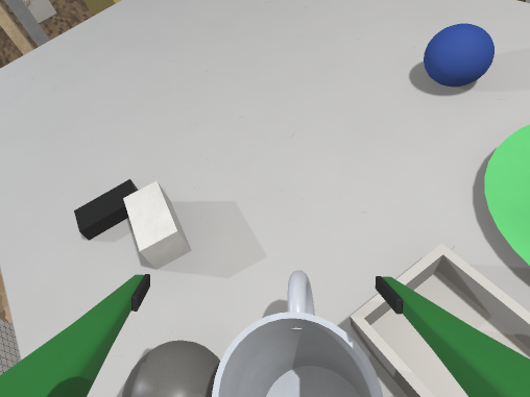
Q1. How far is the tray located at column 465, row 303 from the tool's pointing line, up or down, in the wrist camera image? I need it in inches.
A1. down by 2.2

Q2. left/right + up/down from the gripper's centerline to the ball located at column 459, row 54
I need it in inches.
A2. right by 7.2, then up by 4.7

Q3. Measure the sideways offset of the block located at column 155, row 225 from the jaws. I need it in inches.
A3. left by 3.0

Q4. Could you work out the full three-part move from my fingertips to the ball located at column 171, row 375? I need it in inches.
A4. left by 1.8, then down by 3.0, then forward by 1.9

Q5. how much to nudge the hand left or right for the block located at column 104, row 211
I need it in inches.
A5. left by 5.4

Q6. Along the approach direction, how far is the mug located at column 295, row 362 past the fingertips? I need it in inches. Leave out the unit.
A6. 3.2

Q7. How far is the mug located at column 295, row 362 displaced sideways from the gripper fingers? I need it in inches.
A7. right by 1.1

